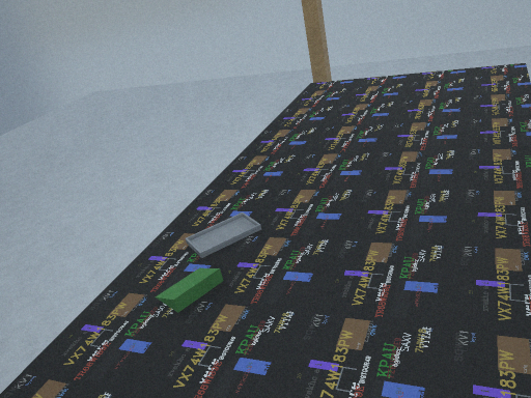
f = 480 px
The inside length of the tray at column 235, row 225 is 12.6 centimetres.
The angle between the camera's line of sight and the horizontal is 26°.
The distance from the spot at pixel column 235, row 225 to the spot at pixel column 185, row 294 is 24.0 centimetres.
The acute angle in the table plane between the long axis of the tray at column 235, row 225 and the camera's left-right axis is 31°.
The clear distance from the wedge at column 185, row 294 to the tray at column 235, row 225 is 3.2 centimetres.
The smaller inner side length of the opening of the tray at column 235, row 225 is 6.8 centimetres.
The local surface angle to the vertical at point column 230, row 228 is 89°.
